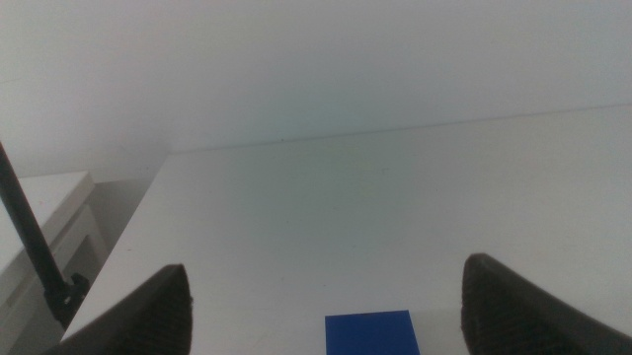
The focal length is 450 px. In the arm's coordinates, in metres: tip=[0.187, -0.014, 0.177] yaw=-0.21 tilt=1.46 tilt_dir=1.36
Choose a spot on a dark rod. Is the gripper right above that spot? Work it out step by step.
Dark rod: pixel (30, 237)
Where the gripper would land: below the image
Gap right in the image ~ -0.301 m
Gap up in the image ~ 0.283 m
Image right, in the arm's axes = (cos(yaw), sin(yaw)) = (cos(-0.21), sin(-0.21)) = (0.978, -0.208)
Image up, in the arm's axes = (-sin(yaw), cos(yaw)) = (0.208, 0.978)
Move = gap right * image right + gap up * image up = -0.301 * (0.978, -0.208) + 0.283 * (0.208, 0.978) = (-0.236, 0.339) m
New position = tip + move = (0.187, -0.014) + (-0.236, 0.339) = (-0.049, 0.325) m
Distance to move = sqrt((-0.236)**2 + 0.339**2) = 0.413 m
Lined up (within 0.02 m)? 0.413 >= 0.02, so no
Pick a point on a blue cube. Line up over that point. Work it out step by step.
Blue cube: pixel (372, 331)
Where the gripper would land: below the image
Gap right in the image ~ 0.020 m
Gap up in the image ~ 0.095 m
Image right, in the arm's axes = (cos(yaw), sin(yaw)) = (cos(-0.21), sin(-0.21)) = (0.978, -0.208)
Image up, in the arm's axes = (-sin(yaw), cos(yaw)) = (0.208, 0.978)
Move = gap right * image right + gap up * image up = 0.020 * (0.978, -0.208) + 0.095 * (0.208, 0.978) = (0.039, 0.089) m
New position = tip + move = (0.187, -0.014) + (0.039, 0.089) = (0.226, 0.075) m
Distance to move = sqrt(0.039**2 + 0.089**2) = 0.097 m
Lined up before the move (within 0.02 m)? 0.097 >= 0.02, so no
